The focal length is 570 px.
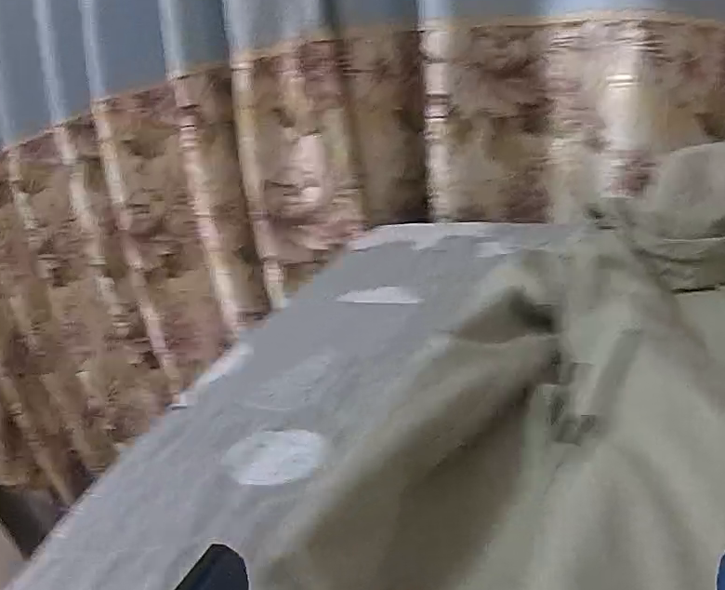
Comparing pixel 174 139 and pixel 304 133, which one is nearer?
pixel 304 133

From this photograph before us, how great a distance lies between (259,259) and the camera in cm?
81.4

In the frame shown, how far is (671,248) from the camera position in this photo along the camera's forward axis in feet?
1.374

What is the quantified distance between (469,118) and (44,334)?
98.3 cm

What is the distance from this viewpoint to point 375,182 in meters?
0.732

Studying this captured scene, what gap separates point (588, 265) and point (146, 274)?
27.74 inches

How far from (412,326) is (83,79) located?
2.348ft

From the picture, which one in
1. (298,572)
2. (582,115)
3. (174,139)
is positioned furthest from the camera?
(174,139)

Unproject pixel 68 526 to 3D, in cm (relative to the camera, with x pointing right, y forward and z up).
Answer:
(-19.4, 31.0, -13.4)

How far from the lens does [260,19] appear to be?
641 millimetres

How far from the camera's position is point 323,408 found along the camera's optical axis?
37.2 cm

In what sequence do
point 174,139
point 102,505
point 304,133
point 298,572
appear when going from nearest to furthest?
point 298,572, point 102,505, point 304,133, point 174,139

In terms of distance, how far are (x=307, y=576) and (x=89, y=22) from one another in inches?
32.88

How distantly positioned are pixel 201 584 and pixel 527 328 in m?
0.289

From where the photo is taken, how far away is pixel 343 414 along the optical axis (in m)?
0.360

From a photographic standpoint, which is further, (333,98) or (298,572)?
(333,98)

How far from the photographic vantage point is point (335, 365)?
421mm

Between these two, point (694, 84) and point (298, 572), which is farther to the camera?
point (694, 84)

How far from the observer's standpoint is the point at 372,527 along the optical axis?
21.1cm

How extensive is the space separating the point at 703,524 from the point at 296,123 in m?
0.640

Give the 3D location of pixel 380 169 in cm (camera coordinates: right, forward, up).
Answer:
(1.9, 72.9, 16.1)

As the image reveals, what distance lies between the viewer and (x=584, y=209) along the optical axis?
0.659 meters

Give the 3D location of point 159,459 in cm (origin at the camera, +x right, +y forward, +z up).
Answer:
(-14.0, 35.8, -10.3)
